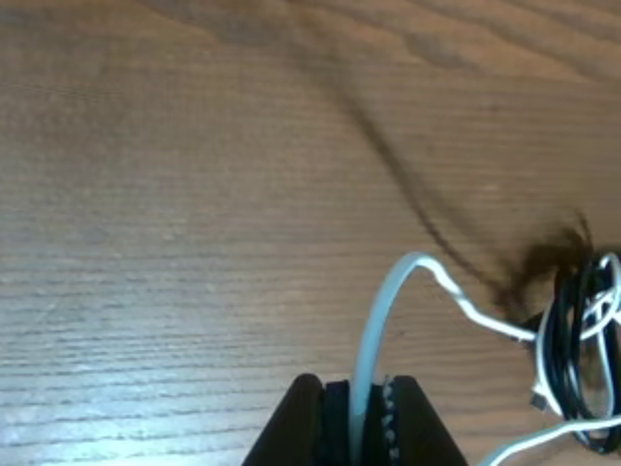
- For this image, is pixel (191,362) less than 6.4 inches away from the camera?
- no
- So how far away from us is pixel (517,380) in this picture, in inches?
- roughly 12.3 inches
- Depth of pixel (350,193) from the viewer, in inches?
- roughly 10.5 inches
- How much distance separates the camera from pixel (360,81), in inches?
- roughly 10.2 inches
